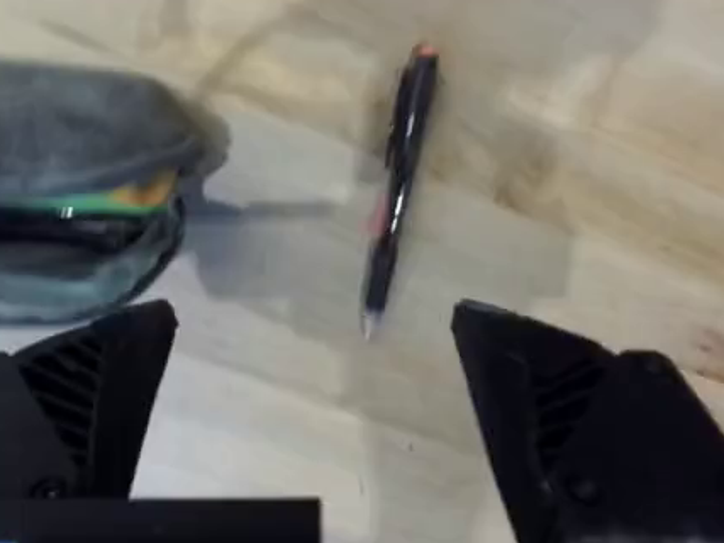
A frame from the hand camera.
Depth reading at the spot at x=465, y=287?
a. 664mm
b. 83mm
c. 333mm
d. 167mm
c. 333mm
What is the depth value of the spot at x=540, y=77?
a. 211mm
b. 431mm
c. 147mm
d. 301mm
d. 301mm
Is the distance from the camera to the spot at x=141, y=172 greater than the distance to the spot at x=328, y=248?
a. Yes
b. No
b. No
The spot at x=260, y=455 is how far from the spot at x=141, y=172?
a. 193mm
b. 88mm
a. 193mm
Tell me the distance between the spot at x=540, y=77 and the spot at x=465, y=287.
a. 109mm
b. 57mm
a. 109mm
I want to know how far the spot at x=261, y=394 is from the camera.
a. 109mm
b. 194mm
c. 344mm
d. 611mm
c. 344mm
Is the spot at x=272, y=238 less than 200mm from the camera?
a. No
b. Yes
a. No
